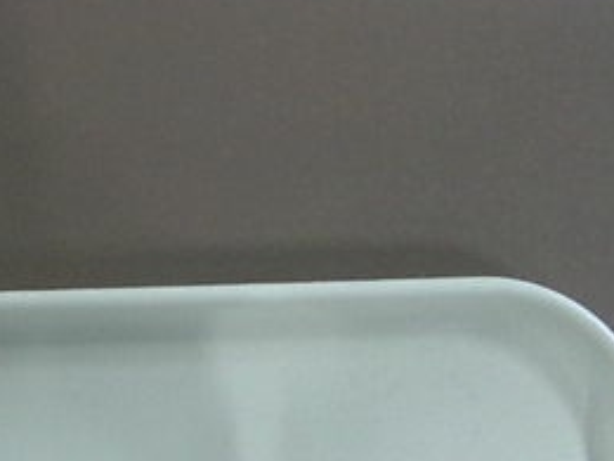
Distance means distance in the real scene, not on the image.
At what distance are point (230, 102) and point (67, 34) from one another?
37mm

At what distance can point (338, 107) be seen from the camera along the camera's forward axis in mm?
231

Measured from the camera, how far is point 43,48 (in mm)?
220

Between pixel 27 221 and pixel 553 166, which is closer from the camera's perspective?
pixel 27 221

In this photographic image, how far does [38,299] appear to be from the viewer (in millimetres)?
213

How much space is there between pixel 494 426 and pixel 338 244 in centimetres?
4.8

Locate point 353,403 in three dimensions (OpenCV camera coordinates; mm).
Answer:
(9, 35, 226)

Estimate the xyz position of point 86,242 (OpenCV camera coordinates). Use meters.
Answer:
(-0.045, 0.002, 0.220)

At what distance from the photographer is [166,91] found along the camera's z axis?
0.22 metres

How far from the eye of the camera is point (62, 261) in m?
0.22

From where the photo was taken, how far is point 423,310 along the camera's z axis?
227 millimetres

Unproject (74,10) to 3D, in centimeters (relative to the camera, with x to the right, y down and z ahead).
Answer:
(-4.8, -4.5, 22.2)

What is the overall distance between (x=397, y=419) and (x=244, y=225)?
50 mm

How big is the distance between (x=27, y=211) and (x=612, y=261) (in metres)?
0.12

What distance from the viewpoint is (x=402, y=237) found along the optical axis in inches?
9.14

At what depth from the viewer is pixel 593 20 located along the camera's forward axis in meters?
0.24

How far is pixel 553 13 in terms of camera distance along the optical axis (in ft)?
0.79

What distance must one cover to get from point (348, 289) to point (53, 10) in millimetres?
83

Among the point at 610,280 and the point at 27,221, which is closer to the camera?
the point at 27,221

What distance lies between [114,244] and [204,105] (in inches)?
1.35
